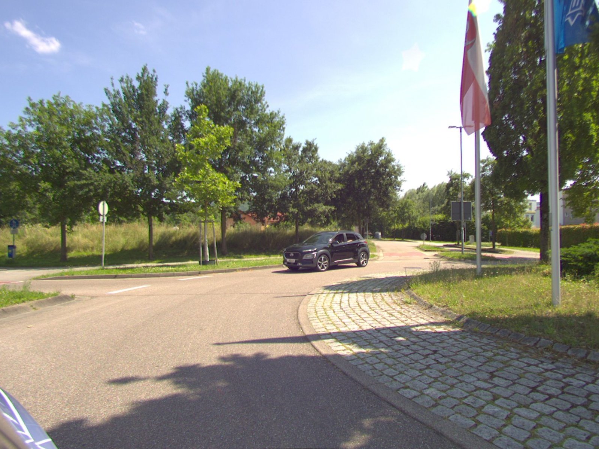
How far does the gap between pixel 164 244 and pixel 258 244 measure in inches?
285

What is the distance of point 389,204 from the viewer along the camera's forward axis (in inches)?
1328

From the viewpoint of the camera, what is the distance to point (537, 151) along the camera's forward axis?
9545 mm

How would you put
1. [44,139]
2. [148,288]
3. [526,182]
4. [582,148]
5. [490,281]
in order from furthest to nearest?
[44,139] → [148,288] → [526,182] → [582,148] → [490,281]

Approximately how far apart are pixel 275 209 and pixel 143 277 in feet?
54.9

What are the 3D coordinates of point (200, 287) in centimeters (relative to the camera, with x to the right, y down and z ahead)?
(-284, 175, 1082)

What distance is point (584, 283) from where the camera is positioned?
6.87 metres

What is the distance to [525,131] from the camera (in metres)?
9.85

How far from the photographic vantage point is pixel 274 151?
2690 centimetres

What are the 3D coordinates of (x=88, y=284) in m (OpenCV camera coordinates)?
(-6.98, 1.94, 12.57)

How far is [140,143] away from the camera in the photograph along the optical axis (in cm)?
2290

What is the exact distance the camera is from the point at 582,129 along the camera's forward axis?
908 cm

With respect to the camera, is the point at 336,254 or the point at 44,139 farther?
the point at 44,139

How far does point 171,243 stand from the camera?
97.7 feet

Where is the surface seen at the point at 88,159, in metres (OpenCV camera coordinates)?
(-13.48, -4.07, 24.28)

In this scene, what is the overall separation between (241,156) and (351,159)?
12136mm

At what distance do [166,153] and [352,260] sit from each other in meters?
13.6

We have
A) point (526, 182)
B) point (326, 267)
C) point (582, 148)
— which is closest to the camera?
point (582, 148)

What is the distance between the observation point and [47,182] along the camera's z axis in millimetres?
22286

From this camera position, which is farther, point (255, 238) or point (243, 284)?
point (255, 238)

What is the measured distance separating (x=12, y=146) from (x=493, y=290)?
2439 cm

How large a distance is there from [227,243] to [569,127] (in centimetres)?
2457

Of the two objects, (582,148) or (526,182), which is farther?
(526,182)
